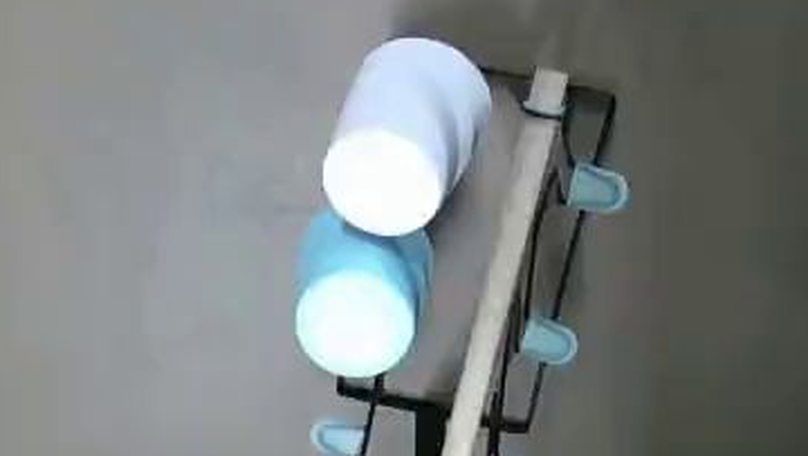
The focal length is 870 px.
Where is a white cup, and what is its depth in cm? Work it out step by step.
Pixel: (416, 104)
Edges: (341, 110), (465, 163)
Size in pixels = √((465 - 341)² + (163 - 110)²) = 135 px
Actual size ≈ 6.5 cm
Depth = focal length · actual size / size in pixels = 870 · 6.5 / 135 = 41.9 cm
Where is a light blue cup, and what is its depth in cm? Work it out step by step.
Pixel: (362, 281)
Edges: (339, 373), (371, 237)
Size in pixels = √((371 - 339)² + (373 - 237)²) = 140 px
Actual size ≈ 6.7 cm
Depth = focal length · actual size / size in pixels = 870 · 6.7 / 140 = 41.6 cm
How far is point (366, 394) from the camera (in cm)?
59.4
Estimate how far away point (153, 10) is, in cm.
55.0
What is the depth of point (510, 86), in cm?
54.0
